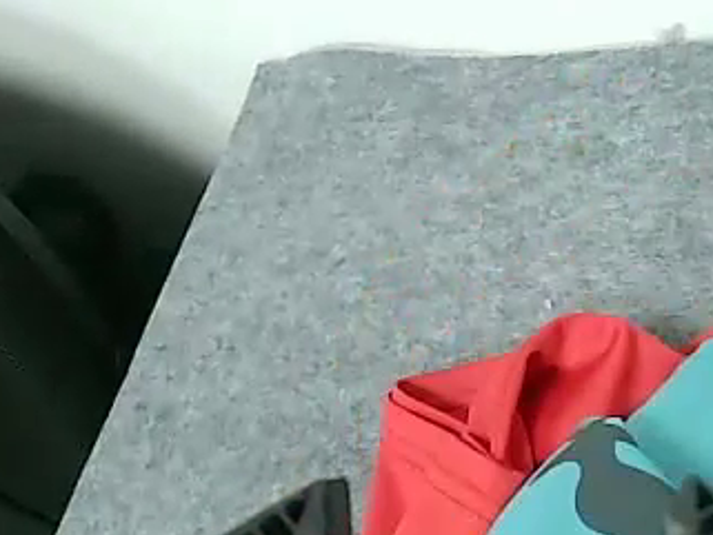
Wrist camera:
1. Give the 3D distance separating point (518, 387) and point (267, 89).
276 millimeters
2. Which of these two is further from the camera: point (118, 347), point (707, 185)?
point (118, 347)
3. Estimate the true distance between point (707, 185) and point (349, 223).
159 millimeters
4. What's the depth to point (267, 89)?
538 millimeters
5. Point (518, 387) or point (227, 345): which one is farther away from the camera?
point (227, 345)
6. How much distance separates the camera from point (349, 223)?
463 millimeters
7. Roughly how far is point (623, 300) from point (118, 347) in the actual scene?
284 millimeters
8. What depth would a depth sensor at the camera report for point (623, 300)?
378 millimeters
